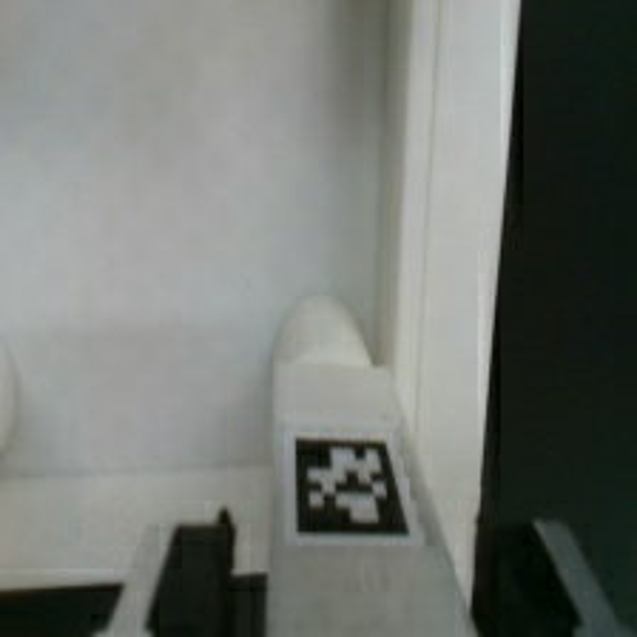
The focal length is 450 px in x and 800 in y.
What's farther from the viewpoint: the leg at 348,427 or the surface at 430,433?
surface at 430,433
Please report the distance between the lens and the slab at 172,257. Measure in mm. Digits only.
143
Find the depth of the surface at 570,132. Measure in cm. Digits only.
14.8
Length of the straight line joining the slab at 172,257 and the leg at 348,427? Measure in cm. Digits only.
7.3
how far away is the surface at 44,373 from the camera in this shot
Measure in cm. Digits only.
14.6
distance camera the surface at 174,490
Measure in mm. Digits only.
150
